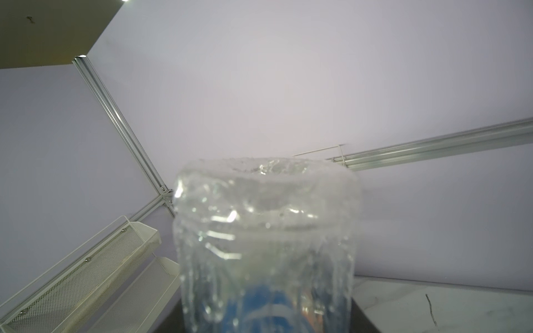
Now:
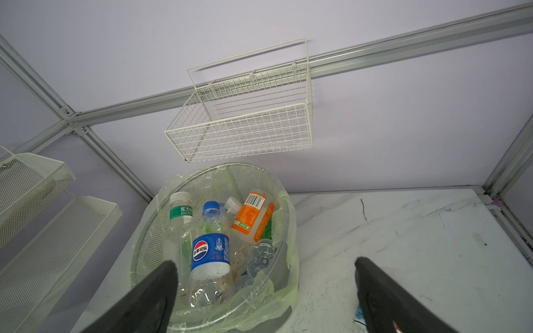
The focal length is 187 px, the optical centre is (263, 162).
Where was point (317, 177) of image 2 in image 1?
[368, 260]
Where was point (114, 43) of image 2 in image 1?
[202, 148]
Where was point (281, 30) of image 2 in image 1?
[320, 139]
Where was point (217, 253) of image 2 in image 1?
out of view
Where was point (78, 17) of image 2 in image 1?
[184, 135]
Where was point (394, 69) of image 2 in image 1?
[431, 164]
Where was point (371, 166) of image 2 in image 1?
[431, 255]
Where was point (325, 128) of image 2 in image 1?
[369, 212]
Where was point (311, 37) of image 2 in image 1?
[345, 142]
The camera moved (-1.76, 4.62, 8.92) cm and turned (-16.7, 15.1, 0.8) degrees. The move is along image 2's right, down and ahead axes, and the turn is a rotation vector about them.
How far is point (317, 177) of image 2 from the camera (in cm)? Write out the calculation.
In image 1: (368, 260)
Lens distortion: small, but non-square pixels can throw off triangulation
Depth by eye ~ 61.2 cm
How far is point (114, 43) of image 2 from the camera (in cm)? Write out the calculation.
In image 1: (202, 148)
Lens distortion: small, but non-square pixels can throw off triangulation
Depth by eye ~ 42.8 cm
